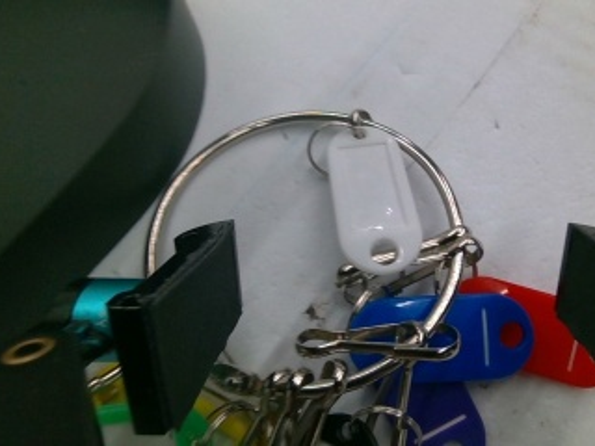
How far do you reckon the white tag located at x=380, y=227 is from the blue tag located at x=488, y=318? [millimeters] Roughly 36mm.
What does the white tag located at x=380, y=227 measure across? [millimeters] Roughly 21mm.
